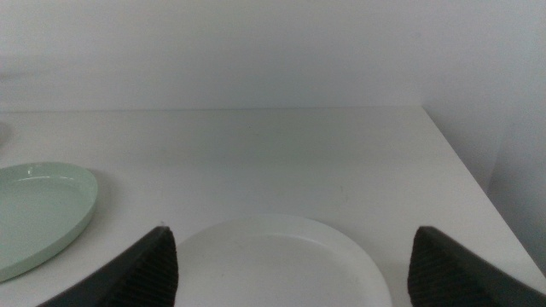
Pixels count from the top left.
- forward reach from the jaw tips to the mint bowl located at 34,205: 0.27m
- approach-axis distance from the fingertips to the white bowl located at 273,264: 0.17m
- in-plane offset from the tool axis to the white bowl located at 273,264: left: 0.01m / down: 0.13m
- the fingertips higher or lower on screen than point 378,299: higher
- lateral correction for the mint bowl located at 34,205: left: 0.26m
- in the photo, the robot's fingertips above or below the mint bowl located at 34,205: below
